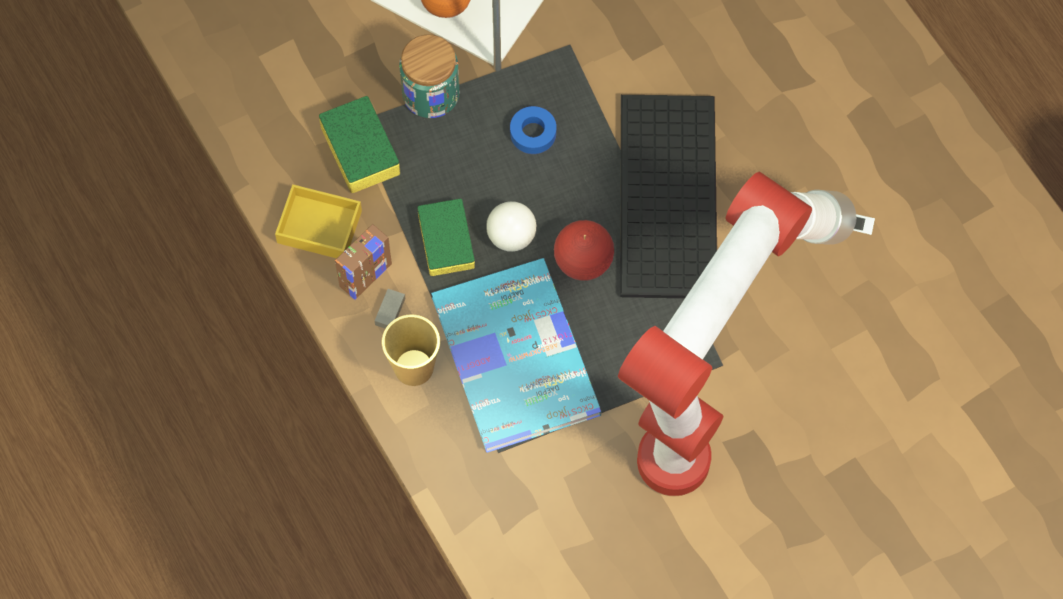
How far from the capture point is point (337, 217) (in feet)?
10.451

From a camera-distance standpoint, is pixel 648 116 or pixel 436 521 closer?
pixel 436 521

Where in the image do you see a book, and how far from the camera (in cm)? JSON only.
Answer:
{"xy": [515, 355], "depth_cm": 309.1}

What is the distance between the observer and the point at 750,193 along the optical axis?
111.35 inches

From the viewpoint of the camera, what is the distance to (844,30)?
3305mm

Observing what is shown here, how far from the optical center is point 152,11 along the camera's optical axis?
10.870ft

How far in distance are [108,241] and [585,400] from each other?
1.272 metres

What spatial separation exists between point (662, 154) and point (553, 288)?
9.79 inches

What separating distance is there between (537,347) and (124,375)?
108.6 cm

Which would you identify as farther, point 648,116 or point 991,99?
point 991,99

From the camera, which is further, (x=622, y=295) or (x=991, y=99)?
(x=991, y=99)

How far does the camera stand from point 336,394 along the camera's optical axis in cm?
392.0

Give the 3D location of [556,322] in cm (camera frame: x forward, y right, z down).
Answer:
(310.9, 3.4, 3.1)

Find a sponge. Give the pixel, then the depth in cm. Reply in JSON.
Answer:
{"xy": [446, 237], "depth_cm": 314.6}

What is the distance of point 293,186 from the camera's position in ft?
10.414

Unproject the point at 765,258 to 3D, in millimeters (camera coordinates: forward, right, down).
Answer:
(2790, 279, -49)

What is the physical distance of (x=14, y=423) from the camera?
389.8cm

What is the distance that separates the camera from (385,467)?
387.0cm

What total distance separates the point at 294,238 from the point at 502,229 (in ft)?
0.919
